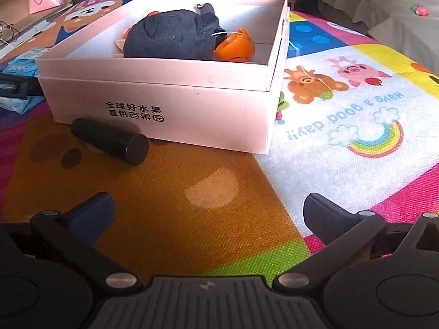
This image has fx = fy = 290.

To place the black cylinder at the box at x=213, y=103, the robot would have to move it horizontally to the right in the image.
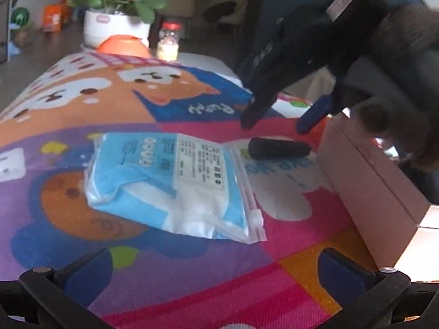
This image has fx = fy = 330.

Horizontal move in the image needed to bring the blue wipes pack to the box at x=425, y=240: right.
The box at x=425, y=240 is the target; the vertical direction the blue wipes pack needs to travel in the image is down.
